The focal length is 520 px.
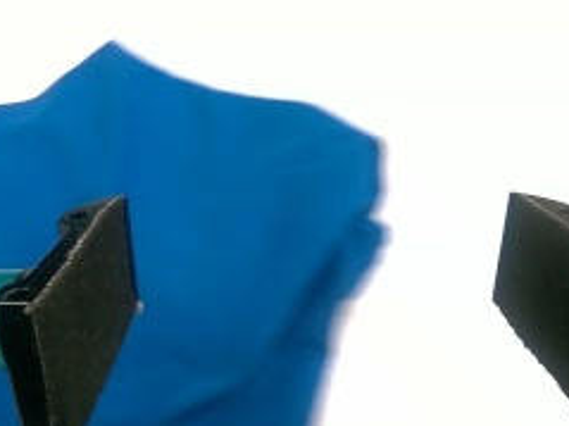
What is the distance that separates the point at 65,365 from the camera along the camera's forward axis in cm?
7.4

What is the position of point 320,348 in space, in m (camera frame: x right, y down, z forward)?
(0.012, 0.046, 0.173)

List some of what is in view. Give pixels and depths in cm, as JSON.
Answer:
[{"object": "cloth", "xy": [213, 241], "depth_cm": 20.0}]

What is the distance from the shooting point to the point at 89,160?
21.6 centimetres

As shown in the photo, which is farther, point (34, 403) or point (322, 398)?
point (322, 398)

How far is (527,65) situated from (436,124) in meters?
0.086

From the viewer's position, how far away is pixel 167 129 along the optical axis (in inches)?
9.13

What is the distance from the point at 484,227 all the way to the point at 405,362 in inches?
2.93

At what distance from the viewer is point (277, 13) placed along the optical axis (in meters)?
0.333

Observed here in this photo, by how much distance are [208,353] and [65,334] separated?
0.098 m

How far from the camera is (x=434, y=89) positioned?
28.3 centimetres

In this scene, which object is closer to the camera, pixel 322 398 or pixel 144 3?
pixel 322 398

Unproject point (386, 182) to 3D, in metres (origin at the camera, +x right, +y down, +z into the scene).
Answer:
(0.045, -0.013, 0.231)

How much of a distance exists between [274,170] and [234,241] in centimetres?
4.1

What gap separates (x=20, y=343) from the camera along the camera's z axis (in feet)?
0.220

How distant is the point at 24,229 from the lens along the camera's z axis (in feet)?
0.635

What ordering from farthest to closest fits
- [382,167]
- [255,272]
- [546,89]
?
[546,89]
[382,167]
[255,272]

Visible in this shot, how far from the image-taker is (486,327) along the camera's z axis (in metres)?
0.184
